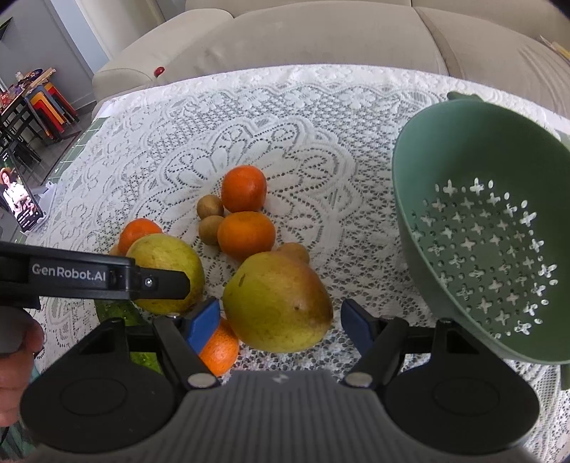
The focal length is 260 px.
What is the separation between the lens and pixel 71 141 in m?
1.659

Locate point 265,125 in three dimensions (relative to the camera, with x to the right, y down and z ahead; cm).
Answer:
(-1.9, -14.0, 30.8)

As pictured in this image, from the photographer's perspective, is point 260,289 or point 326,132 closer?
point 260,289

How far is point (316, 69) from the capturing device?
366 millimetres

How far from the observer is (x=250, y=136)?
0.302m

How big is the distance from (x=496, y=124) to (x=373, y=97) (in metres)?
0.184

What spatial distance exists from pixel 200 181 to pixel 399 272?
0.221 metres

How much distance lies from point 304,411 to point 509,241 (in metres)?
0.236

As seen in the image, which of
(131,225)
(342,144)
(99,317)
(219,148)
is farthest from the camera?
(219,148)

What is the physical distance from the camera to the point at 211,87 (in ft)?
1.349

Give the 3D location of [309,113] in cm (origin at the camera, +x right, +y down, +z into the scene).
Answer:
(3.5, -15.6, 30.4)

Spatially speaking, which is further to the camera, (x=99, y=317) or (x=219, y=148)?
(x=219, y=148)

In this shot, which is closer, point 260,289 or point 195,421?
point 195,421

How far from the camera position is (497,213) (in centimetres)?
18.6

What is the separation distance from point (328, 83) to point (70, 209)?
1.496ft

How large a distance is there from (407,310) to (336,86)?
1.019 ft

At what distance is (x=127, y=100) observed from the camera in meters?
0.513

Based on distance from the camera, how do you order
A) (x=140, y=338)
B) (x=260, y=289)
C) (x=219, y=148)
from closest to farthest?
(x=140, y=338)
(x=260, y=289)
(x=219, y=148)

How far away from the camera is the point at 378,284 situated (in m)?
0.186

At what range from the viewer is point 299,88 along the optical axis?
0.342 metres

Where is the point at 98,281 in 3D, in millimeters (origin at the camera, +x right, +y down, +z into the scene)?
(-75, 17, 90)

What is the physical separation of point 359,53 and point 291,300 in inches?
18.72

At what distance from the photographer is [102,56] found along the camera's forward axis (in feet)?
4.773
